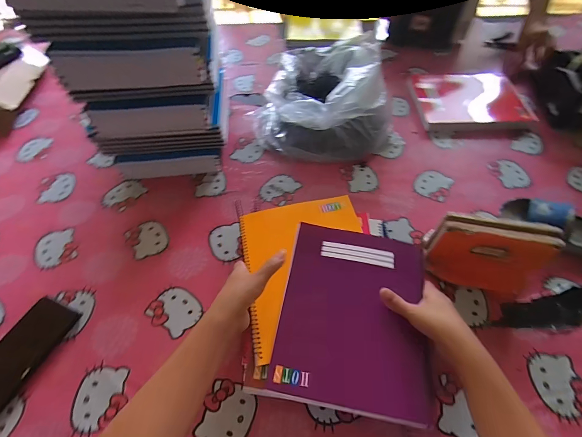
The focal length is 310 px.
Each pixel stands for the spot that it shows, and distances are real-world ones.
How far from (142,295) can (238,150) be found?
37.1cm

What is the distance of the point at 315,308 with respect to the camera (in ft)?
1.435

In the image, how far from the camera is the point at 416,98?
798 millimetres

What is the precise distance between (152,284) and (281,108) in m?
0.430

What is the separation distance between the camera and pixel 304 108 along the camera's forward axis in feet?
1.950

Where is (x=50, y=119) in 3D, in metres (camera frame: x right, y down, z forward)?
(-0.612, -0.252, 0.776)

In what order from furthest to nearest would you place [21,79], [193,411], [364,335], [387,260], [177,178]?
[21,79], [177,178], [387,260], [364,335], [193,411]

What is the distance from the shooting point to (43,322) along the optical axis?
48.4cm

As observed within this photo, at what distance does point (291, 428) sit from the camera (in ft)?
1.309

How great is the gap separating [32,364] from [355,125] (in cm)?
67.9

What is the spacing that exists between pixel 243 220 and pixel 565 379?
527mm

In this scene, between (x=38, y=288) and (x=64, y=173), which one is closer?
(x=38, y=288)

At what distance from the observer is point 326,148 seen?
0.663 meters

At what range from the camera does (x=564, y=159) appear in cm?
67.9

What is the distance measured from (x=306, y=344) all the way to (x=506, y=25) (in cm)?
131.2

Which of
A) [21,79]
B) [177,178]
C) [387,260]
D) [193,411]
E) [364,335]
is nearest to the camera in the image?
[193,411]

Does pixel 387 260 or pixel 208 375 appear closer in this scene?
pixel 208 375

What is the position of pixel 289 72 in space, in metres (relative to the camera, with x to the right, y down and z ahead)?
(-0.003, -0.333, 0.696)

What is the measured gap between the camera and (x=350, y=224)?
52.2 centimetres

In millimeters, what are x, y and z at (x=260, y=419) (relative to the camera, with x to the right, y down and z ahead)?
(-41, 268, 408)

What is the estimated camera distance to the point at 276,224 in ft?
1.691

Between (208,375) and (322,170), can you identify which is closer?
(208,375)

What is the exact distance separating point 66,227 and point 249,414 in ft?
1.617
